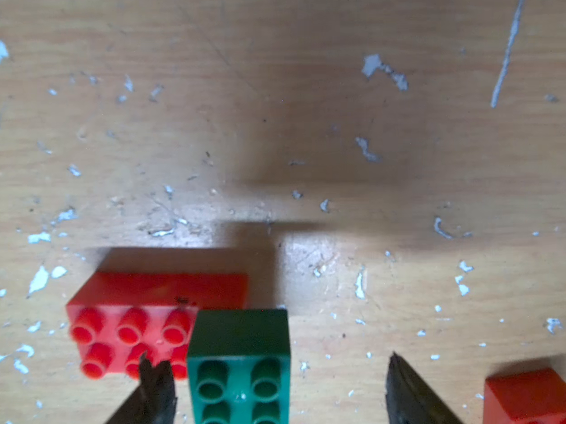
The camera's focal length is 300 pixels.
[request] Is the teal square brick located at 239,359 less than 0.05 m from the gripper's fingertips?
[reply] yep
